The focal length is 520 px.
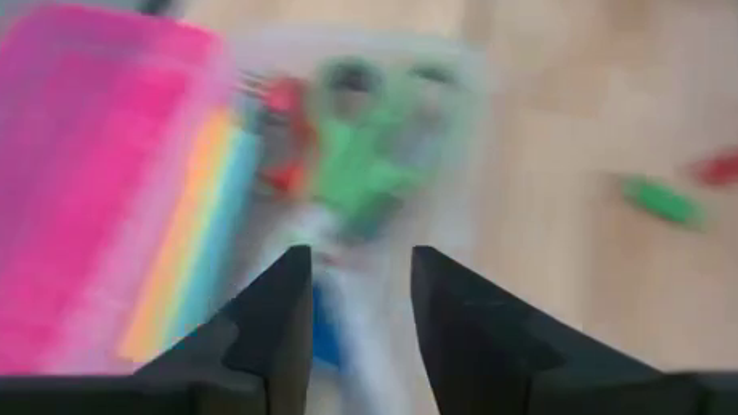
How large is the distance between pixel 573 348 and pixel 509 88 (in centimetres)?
42.1

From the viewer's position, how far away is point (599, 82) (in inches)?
17.87

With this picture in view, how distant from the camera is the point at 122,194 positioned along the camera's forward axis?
256mm

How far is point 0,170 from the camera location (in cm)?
26.0

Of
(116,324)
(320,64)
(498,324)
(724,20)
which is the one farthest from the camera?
(724,20)

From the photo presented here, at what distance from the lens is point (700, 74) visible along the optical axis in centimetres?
44.7

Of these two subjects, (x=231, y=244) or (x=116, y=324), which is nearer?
(x=116, y=324)

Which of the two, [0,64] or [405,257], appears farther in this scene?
[0,64]

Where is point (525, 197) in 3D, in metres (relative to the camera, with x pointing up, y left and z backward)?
(0.008, -0.117, -0.405)

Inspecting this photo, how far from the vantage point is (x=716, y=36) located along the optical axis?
0.466m

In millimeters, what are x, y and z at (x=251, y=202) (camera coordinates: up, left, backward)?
(2, 55, -236)

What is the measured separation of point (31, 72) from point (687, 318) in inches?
16.96

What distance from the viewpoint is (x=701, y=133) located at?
41.9 cm

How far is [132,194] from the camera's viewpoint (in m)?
0.256

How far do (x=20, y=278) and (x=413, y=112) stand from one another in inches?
7.99

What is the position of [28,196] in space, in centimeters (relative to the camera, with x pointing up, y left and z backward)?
(0.5, 17.9, -25.5)

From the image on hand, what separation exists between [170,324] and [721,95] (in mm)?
447

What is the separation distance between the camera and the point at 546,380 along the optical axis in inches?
2.37

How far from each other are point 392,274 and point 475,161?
0.753 feet

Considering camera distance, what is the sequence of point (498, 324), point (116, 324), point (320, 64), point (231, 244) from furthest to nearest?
point (320, 64), point (231, 244), point (116, 324), point (498, 324)

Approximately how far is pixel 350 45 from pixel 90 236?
0.533 feet

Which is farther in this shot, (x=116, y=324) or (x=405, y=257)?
(x=405, y=257)

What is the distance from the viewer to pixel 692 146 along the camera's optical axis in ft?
1.359
